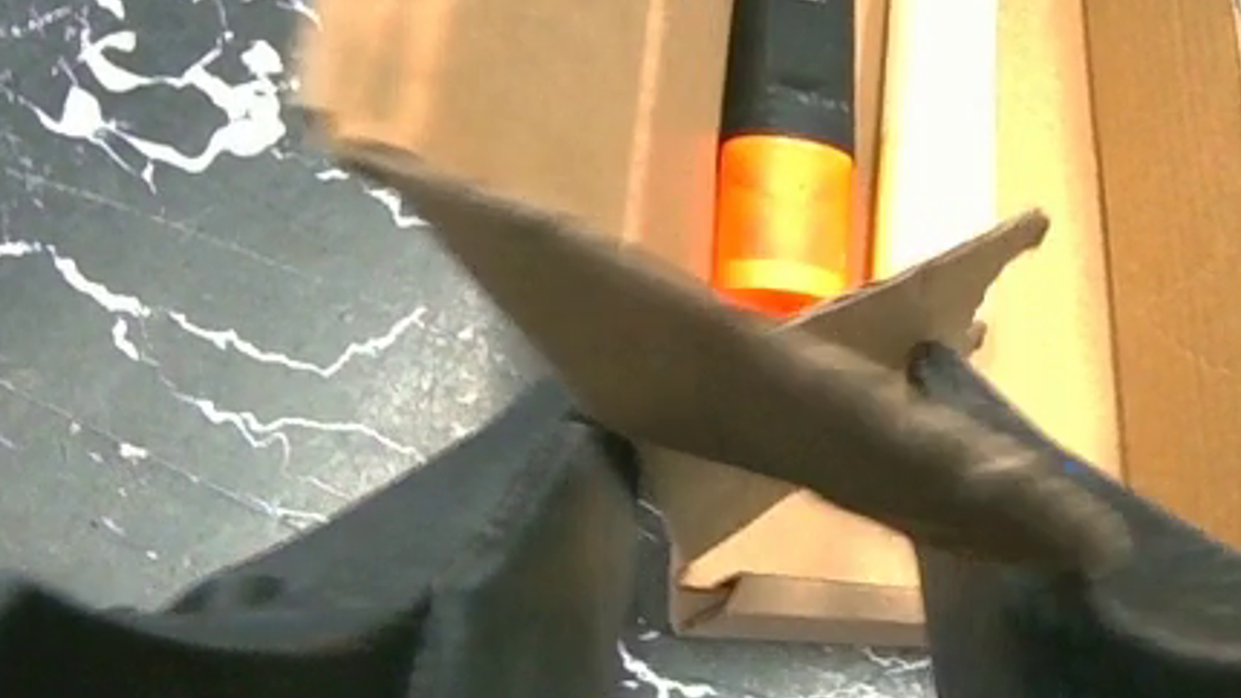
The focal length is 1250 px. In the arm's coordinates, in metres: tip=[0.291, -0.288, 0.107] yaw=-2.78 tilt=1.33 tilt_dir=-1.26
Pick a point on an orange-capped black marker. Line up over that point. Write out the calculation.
Orange-capped black marker: at (780, 266)
Where the gripper would land: (658, 512)
Offset right in the picture ≈ 0.018 m
Offset up in the picture ≈ 0.044 m
Picture right, in the arm's axes = (cos(yaw), sin(yaw)) = (cos(-2.78), sin(-2.78)) = (-0.935, -0.354)
Picture up, in the arm's axes = (-sin(yaw), cos(yaw)) = (0.354, -0.935)
Move = offset right · picture right + offset up · picture up = 0.018 · (-0.935, -0.354) + 0.044 · (0.354, -0.935) = (-0.001, -0.048) m
Goal = tip + move = (0.291, -0.288) + (-0.001, -0.048) = (0.290, -0.336) m
Length of the move = √((-0.001)² + (-0.048)²) = 0.048 m
Lined up to begin with (within 0.02 m)? 0.048 ≥ 0.02, so no
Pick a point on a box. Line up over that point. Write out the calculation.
Box: at (1138, 341)
Where the gripper would land: (658, 512)
Offset right in the picture ≈ 0.095 m
Offset up in the picture ≈ 0.038 m
Picture right, in the arm's axes = (cos(yaw), sin(yaw)) = (cos(-2.78), sin(-2.78)) = (-0.935, -0.354)
Picture up, in the arm's axes = (-sin(yaw), cos(yaw)) = (0.354, -0.935)
Move = offset right · picture right + offset up · picture up = 0.095 · (-0.935, -0.354) + 0.038 · (0.354, -0.935) = (-0.075, -0.069) m
Goal = tip + move = (0.291, -0.288) + (-0.075, -0.069) = (0.216, -0.357) m
Length of the move = √((-0.075)² + (-0.069)²) = 0.102 m
Lined up to begin with (within 0.02 m)? 0.102 ≥ 0.02, so no
